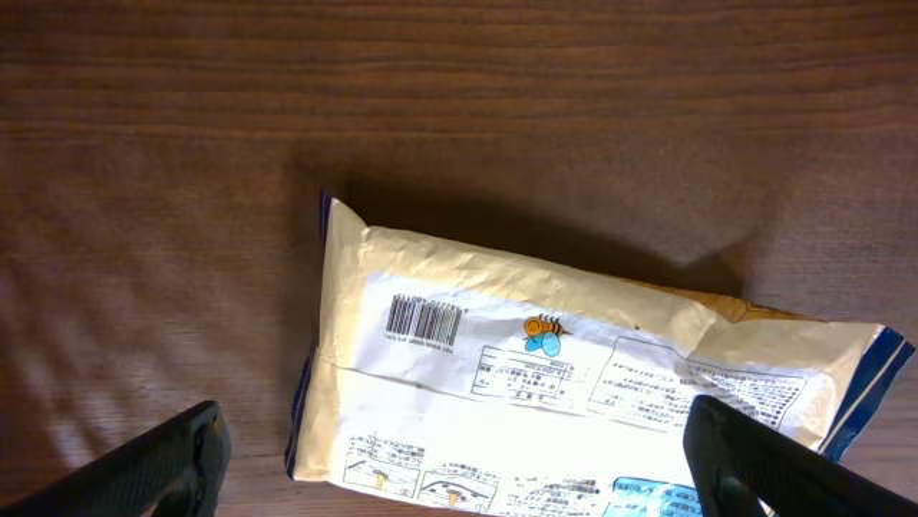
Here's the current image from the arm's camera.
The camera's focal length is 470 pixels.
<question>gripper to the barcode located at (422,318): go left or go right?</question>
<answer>Left, that's it.</answer>
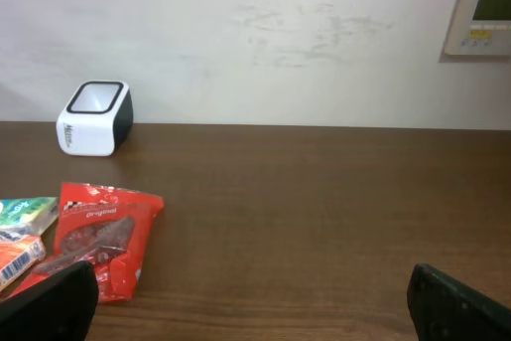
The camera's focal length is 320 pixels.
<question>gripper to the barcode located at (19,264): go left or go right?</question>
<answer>Left, that's it.</answer>
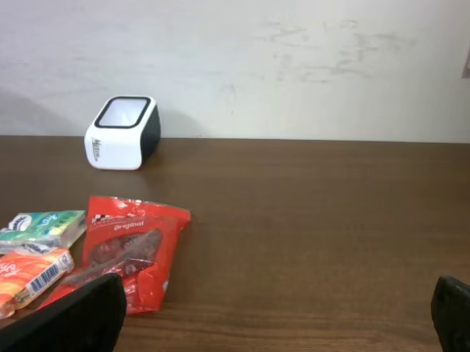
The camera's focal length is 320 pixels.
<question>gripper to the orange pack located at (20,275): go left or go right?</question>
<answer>Left, that's it.</answer>
